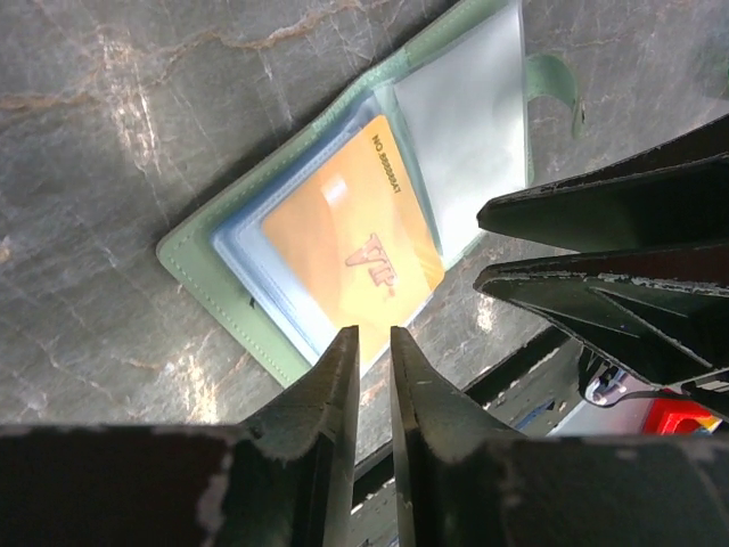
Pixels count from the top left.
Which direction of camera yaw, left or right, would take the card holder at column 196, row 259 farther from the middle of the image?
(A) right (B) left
(A) right
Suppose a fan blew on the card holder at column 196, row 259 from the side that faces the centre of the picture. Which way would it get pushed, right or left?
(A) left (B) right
(A) left
